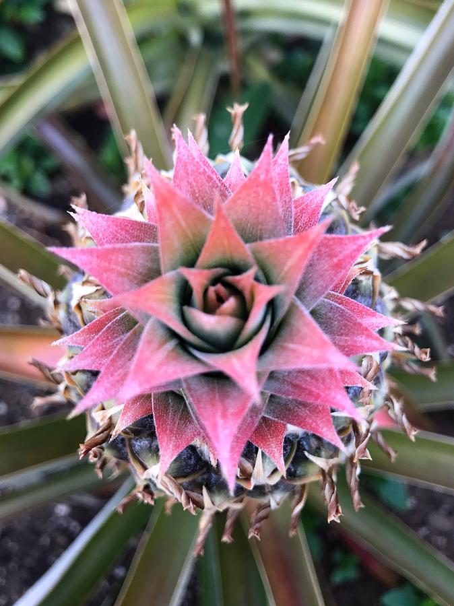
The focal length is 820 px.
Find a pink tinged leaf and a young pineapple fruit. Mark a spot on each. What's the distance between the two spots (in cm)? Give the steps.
Pink tinged leaf: at (177, 223), depth ~ 18.9 cm
Young pineapple fruit: at (230, 332), depth ~ 19.1 cm
Gap in the image plane ~ 2.8 cm
Depth gap = 19.1 - 18.9 = 0.2 cm
Distance = sqrt(gap in the image plane**2 + depth gap**2) = sqrt(2.8**2 + 0.2**2) = 2.8 cm
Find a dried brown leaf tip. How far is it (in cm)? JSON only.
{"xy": [400, 250], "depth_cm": 26.4}
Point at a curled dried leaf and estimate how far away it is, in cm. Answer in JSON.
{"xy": [297, 508], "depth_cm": 24.4}
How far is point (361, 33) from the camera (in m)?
0.282
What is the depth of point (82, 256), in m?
0.183
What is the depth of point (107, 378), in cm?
19.1
